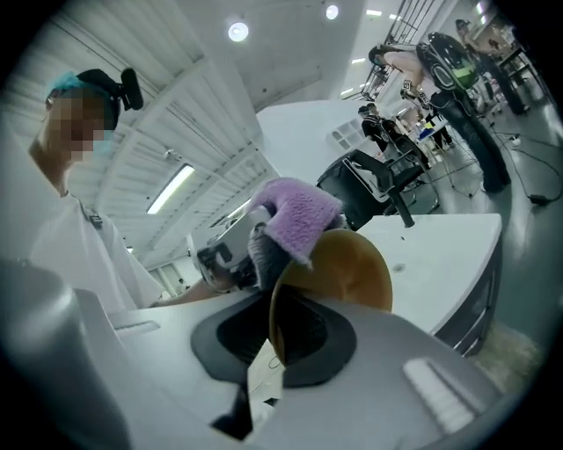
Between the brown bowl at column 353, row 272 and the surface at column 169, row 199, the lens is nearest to the brown bowl at column 353, row 272.
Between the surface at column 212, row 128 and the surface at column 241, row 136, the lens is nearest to the surface at column 212, row 128.
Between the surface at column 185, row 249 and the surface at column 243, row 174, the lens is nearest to the surface at column 243, row 174.
